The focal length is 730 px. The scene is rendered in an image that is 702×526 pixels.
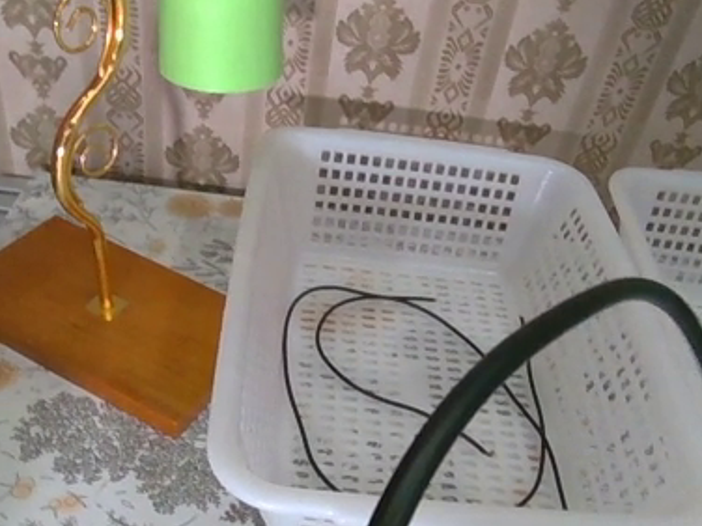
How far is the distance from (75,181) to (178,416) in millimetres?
307

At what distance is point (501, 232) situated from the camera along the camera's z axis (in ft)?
2.045

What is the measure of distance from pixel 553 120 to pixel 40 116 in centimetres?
45.7

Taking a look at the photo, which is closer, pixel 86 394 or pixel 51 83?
pixel 86 394

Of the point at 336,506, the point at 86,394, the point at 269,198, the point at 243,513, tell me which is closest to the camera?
the point at 336,506

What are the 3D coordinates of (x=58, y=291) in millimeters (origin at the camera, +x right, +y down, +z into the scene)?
(-213, 21, 524)

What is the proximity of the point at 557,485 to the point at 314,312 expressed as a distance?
0.717ft

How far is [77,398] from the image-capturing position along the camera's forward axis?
0.473 m

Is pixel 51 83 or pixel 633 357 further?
pixel 51 83

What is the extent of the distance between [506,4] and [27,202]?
0.434 m

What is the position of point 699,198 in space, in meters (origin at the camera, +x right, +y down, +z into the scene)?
(0.291, -0.053, 0.619)

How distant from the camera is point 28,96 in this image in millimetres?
642

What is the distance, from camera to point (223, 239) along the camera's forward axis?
0.630 metres

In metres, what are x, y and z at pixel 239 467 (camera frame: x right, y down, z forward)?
(-0.052, 0.095, 0.330)

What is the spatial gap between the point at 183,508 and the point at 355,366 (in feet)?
0.537

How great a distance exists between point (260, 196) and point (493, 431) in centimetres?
22.8

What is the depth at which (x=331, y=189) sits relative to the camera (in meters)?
0.601

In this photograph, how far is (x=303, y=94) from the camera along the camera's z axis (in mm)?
642

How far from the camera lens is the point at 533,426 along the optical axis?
50.8cm

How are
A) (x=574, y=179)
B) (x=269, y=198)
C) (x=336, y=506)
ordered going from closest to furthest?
(x=336, y=506) → (x=269, y=198) → (x=574, y=179)

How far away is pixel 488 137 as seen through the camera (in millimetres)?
665

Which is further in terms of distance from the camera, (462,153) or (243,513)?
(462,153)

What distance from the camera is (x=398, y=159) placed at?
1.942 feet
